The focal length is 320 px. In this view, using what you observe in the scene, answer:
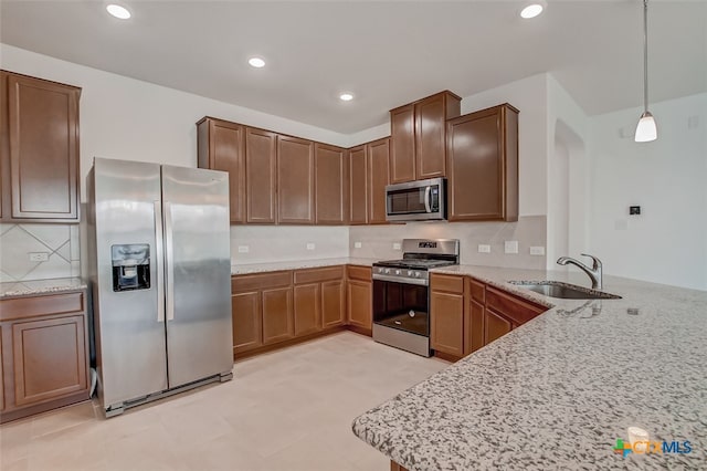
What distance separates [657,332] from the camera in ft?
3.82

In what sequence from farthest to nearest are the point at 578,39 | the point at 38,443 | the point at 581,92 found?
the point at 581,92, the point at 578,39, the point at 38,443

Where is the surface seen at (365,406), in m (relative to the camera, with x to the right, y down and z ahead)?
(0.09, 1.28, 2.40)

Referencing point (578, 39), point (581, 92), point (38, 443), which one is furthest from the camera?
point (581, 92)

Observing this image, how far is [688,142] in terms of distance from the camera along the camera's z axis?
3486 millimetres

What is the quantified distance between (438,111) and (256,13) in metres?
2.02

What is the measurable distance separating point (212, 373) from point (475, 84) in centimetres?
370

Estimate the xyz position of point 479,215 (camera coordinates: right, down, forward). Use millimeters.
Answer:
(1246, -201, 3154)

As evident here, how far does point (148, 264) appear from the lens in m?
2.46

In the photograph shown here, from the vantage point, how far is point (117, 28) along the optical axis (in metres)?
2.31

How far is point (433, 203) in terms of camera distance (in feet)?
11.3

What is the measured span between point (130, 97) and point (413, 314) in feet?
11.7

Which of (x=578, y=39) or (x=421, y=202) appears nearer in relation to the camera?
(x=578, y=39)

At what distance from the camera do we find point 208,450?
6.31 ft

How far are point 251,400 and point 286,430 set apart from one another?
0.52 m

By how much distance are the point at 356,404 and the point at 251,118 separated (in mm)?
3308

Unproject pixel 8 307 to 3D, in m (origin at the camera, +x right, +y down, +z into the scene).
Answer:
(-2.32, 0.49, 2.15)

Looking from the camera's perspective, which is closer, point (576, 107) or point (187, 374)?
point (187, 374)

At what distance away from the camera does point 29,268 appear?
8.57ft

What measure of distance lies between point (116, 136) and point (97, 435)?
2.46 metres

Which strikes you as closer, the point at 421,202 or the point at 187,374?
the point at 187,374

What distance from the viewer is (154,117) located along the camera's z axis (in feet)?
10.5

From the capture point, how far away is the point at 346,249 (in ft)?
16.3
